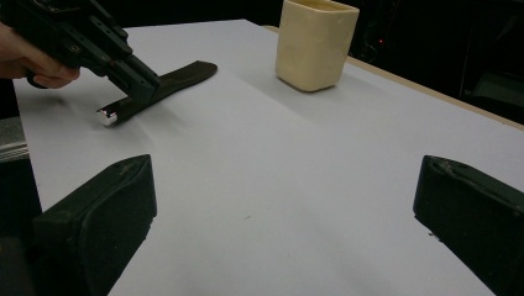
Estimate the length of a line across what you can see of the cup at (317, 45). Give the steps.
Real size: about 9.8 cm
Endpoints: (280, 36), (347, 53)
Size in the image = sqrt((347 - 280)^2 + (53 - 36)^2) = 69 px
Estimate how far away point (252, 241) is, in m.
0.189
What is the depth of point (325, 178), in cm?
24.9
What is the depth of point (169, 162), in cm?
24.7
